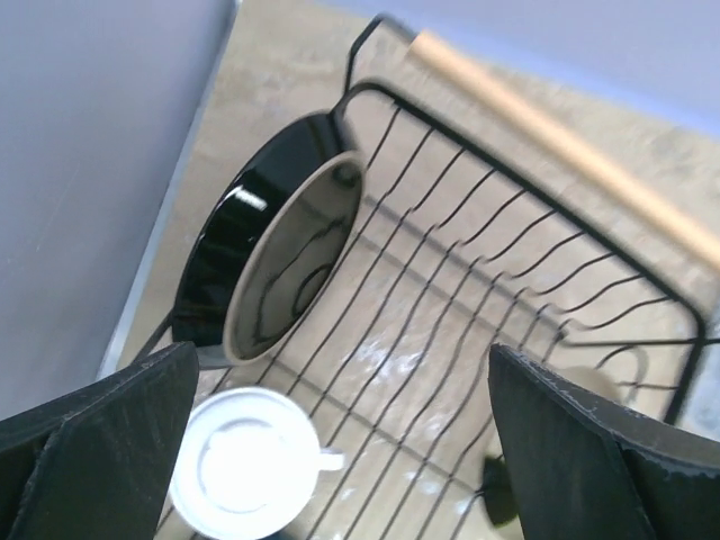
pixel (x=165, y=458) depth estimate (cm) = 12.4
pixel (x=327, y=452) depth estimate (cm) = 38.9
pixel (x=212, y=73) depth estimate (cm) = 47.6
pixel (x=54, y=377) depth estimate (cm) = 34.8
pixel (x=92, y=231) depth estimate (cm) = 35.5
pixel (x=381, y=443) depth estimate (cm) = 43.3
